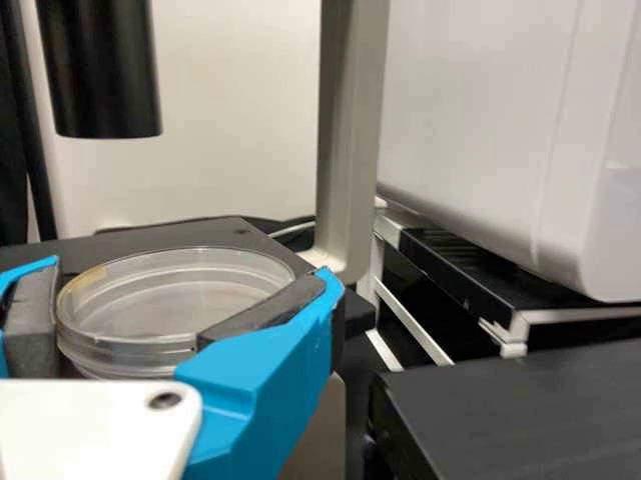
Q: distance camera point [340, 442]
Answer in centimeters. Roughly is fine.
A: 30 centimeters
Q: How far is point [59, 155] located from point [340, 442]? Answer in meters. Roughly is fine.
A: 1.03 meters
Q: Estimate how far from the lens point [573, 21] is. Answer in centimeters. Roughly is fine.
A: 25 centimeters
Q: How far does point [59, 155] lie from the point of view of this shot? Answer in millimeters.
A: 1059 millimeters
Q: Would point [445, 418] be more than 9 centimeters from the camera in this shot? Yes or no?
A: Yes
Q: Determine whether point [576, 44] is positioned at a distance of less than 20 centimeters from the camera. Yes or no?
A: No
